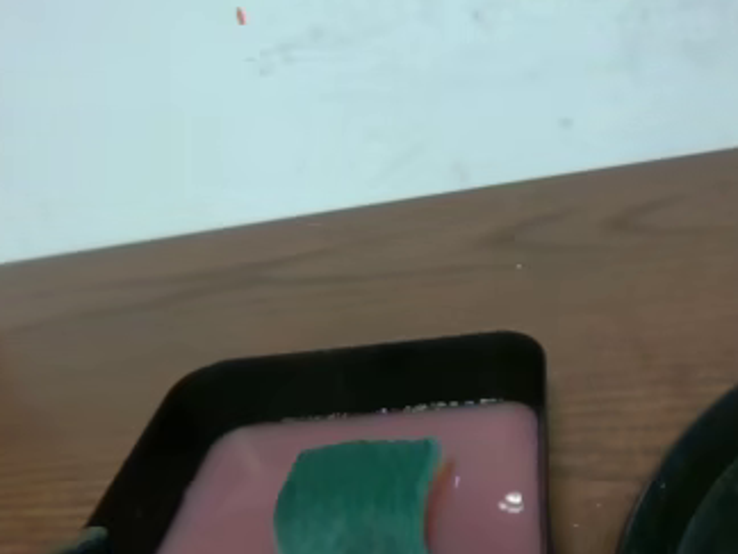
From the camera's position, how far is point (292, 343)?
0.471 meters

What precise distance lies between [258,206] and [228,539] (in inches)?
14.13

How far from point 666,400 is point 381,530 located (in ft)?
0.507

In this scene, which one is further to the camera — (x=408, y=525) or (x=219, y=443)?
(x=219, y=443)

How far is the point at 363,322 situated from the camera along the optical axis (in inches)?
18.58

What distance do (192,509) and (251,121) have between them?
0.342 metres

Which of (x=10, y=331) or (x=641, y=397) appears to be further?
(x=10, y=331)

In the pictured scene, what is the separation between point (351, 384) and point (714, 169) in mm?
338

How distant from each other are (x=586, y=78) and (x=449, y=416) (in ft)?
1.023

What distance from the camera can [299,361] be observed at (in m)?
0.378

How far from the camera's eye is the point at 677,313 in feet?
1.293

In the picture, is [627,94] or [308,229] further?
[308,229]

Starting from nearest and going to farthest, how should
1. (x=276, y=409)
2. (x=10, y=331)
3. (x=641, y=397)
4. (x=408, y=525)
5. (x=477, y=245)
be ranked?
(x=408, y=525)
(x=641, y=397)
(x=276, y=409)
(x=477, y=245)
(x=10, y=331)

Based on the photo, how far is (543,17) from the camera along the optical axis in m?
0.531

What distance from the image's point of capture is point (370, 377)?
1.227 feet

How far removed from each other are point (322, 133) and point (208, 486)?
322 millimetres

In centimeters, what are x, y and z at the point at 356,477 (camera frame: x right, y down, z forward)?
(-0.5, 8.3, 30.3)

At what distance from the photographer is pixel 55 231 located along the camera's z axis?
688 millimetres

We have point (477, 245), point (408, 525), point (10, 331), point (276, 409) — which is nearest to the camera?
point (408, 525)

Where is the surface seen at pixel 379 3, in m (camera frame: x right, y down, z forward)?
(0.009, -0.197, 0.544)

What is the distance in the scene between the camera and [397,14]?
546mm

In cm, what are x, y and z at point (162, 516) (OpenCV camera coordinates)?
(-9.4, 11.1, 34.8)

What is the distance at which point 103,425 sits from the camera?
44.7cm
